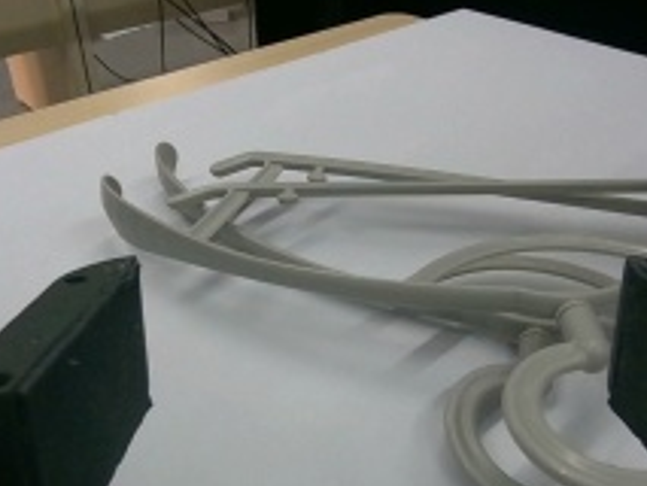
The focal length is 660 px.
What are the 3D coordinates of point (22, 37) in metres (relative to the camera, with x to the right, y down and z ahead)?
(-0.684, -0.467, 1.506)

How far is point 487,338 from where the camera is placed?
27.7 centimetres

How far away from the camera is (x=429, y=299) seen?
10.19 inches

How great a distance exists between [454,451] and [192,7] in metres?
1.644

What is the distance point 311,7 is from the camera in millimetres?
1483

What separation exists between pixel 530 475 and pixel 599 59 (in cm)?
43.6

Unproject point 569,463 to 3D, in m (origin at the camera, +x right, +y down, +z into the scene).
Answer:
(0.068, 0.061, 0.181)

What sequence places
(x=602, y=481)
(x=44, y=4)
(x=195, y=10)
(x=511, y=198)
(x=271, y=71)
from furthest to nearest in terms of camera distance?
(x=195, y=10) > (x=44, y=4) > (x=271, y=71) > (x=511, y=198) > (x=602, y=481)

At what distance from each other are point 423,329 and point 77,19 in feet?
4.946

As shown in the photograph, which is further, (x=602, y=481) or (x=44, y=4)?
(x=44, y=4)

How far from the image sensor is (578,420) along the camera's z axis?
241 mm

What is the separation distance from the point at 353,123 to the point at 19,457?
0.405 m

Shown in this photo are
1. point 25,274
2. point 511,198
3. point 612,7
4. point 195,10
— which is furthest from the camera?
point 195,10

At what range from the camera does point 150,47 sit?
6.251 ft

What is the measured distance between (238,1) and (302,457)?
1.685 meters

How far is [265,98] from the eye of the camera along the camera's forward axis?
490 mm

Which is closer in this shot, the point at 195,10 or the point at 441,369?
the point at 441,369

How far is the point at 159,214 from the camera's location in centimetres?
35.9

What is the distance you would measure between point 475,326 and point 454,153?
167 millimetres

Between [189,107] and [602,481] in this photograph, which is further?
[189,107]

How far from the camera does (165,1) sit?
163.1 cm

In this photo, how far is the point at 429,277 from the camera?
0.292 metres

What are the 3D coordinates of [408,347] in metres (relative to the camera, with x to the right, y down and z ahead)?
(0.035, 0.043, 0.273)
